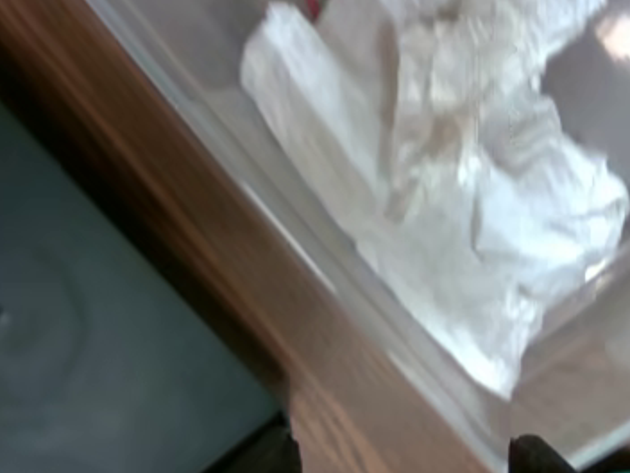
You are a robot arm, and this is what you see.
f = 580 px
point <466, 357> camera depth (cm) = 21.6
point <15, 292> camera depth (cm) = 30.3
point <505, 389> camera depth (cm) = 21.7
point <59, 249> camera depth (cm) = 29.7
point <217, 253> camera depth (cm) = 29.1
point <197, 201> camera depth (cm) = 28.8
